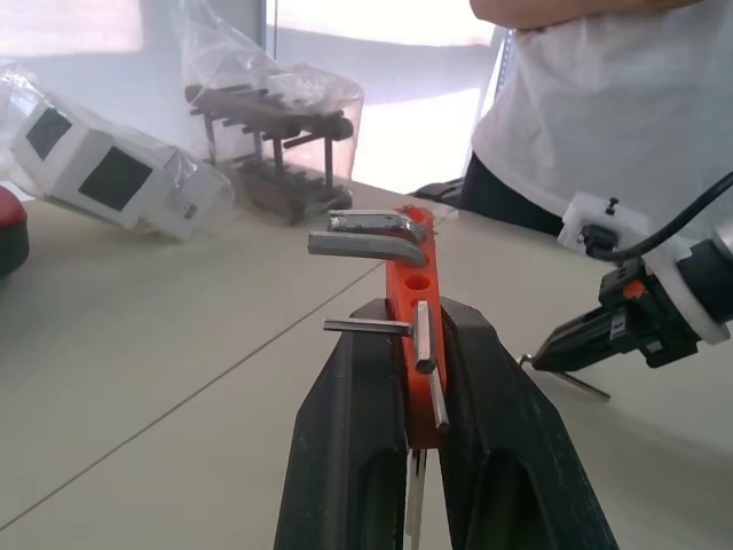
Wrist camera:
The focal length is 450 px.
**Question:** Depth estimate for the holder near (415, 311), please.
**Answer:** approximately 7.4 centimetres

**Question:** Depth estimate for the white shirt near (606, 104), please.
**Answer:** approximately 52.8 centimetres

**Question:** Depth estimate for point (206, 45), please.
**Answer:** approximately 53.4 centimetres

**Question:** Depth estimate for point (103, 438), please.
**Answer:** approximately 23.3 centimetres

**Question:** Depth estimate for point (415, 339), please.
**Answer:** approximately 7.0 centimetres

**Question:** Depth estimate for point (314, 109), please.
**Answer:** approximately 50.5 centimetres

